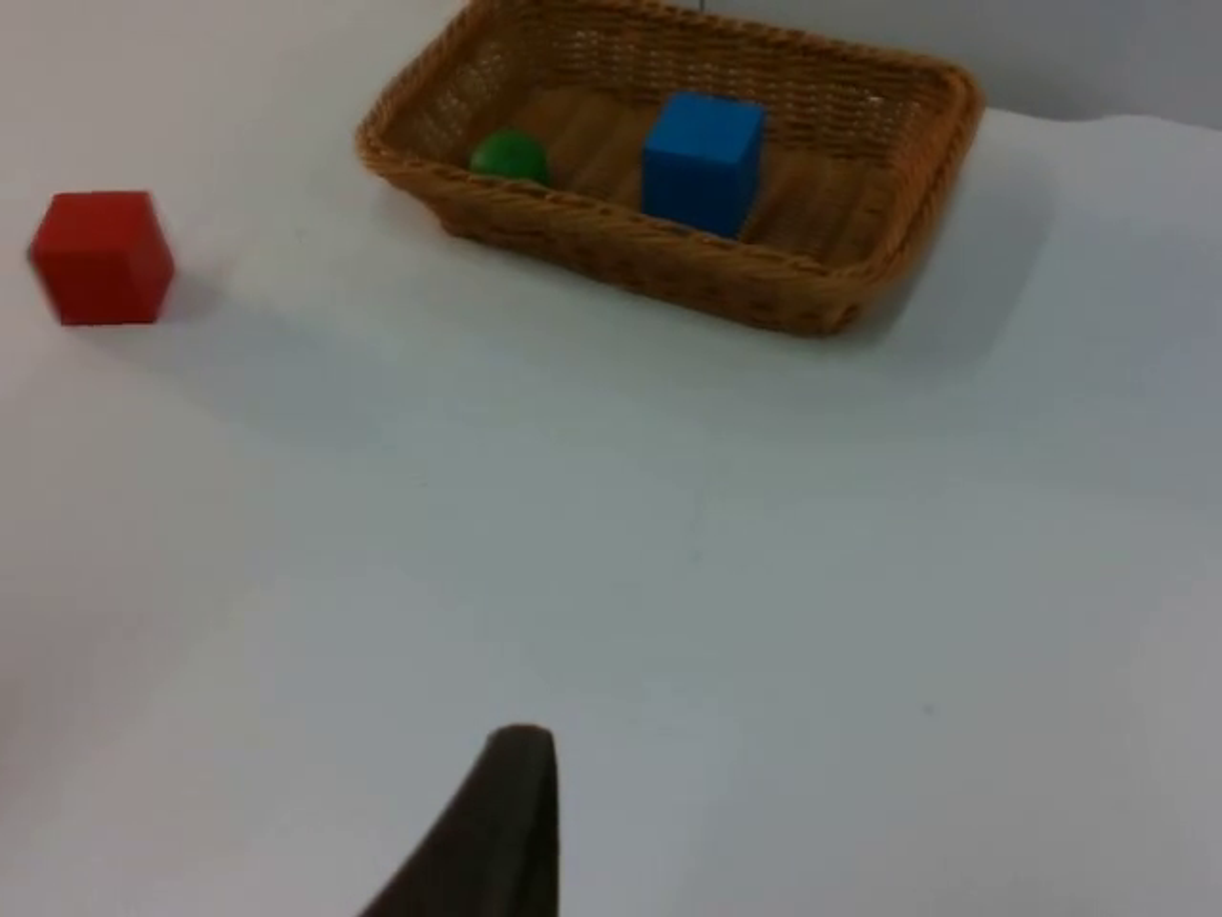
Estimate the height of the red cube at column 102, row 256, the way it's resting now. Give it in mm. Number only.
47
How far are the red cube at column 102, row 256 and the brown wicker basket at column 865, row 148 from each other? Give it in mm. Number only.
401
